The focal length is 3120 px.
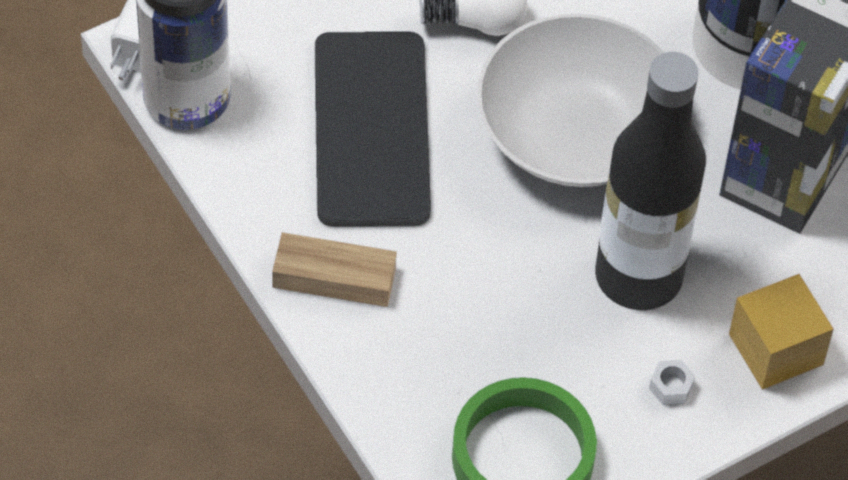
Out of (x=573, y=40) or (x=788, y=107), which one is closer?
(x=788, y=107)

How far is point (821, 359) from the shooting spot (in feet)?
6.726

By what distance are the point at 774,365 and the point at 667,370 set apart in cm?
7.1

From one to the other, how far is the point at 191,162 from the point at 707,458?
0.408 m

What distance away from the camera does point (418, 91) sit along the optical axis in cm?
215.7

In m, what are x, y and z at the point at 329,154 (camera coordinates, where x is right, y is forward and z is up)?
(-0.064, 2.126, 0.058)

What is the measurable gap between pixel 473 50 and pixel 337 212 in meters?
0.171

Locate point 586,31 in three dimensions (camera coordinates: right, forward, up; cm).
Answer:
(11.2, 215.9, 14.4)

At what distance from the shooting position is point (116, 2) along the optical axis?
126.85 inches

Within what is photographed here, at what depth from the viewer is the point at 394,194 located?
83.09 inches

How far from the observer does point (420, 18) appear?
218.2cm

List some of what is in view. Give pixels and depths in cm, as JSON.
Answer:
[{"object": "block", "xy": [334, 269], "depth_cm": 206.2}, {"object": "nut", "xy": [673, 371], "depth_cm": 204.5}]

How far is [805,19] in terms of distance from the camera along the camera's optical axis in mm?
2017

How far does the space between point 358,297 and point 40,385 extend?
968mm

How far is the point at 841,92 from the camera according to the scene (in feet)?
6.546

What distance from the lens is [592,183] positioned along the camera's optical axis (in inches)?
81.99

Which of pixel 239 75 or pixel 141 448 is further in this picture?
pixel 141 448

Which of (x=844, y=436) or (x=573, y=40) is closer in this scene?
(x=573, y=40)
